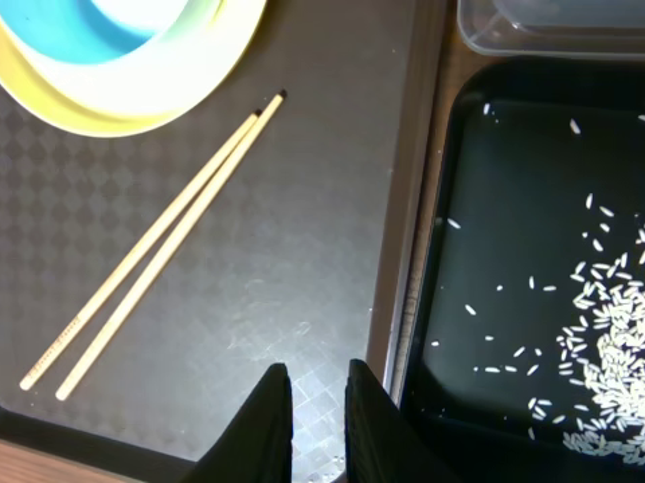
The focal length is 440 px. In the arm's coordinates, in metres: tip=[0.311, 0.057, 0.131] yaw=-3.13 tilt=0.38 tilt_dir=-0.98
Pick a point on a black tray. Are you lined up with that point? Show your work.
Black tray: pixel (49, 196)
Where the gripper would land: (367, 276)
Error right in the image ≈ -0.199 m
Error up in the image ≈ 0.041 m
Image right, in the arm's axes = (cos(yaw), sin(yaw)) = (cos(-3.13), sin(-3.13)) = (-1.000, -0.012)
Image up, in the arm's axes = (-sin(yaw), cos(yaw)) = (0.012, -1.000)
Move = error right · image right + error up · image up = -0.199 · (-1.000, -0.012) + 0.041 · (0.012, -1.000) = (0.199, -0.039) m
New position = tip + move = (0.311, 0.057) + (0.199, -0.039) = (0.510, 0.018) m
Distance to move = √(0.199² + (-0.039)²) = 0.203 m
Lined up (within 0.02 m)? 0.203 ≥ 0.02, so no
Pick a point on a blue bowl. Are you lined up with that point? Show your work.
Blue bowl: pixel (63, 27)
Where the gripper would land: (367, 276)
Error right in the image ≈ -0.158 m
Error up in the image ≈ 0.130 m
Image right, in the arm's axes = (cos(yaw), sin(yaw)) = (cos(-3.13), sin(-3.13)) = (-1.000, -0.012)
Image up, in the arm's axes = (-sin(yaw), cos(yaw)) = (0.012, -1.000)
Move = error right · image right + error up · image up = -0.158 · (-1.000, -0.012) + 0.130 · (0.012, -1.000) = (0.160, -0.128) m
New position = tip + move = (0.311, 0.057) + (0.160, -0.128) = (0.471, -0.071) m
Distance to move = √(0.160² + (-0.128)²) = 0.205 m
Lined up (within 0.02 m)? 0.205 ≥ 0.02, so no
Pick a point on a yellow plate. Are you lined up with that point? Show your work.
Yellow plate: pixel (34, 93)
Where the gripper would land: (367, 276)
Error right in the image ≈ -0.192 m
Error up in the image ≈ 0.100 m
Image right, in the arm's axes = (cos(yaw), sin(yaw)) = (cos(-3.13), sin(-3.13)) = (-1.000, -0.012)
Image up, in the arm's axes = (-sin(yaw), cos(yaw)) = (0.012, -1.000)
Move = error right · image right + error up · image up = -0.192 · (-1.000, -0.012) + 0.100 · (0.012, -1.000) = (0.193, -0.098) m
New position = tip + move = (0.311, 0.057) + (0.193, -0.098) = (0.504, -0.041) m
Distance to move = √(0.193² + (-0.098)²) = 0.216 m
Lined up (within 0.02 m)? 0.216 ≥ 0.02, so no
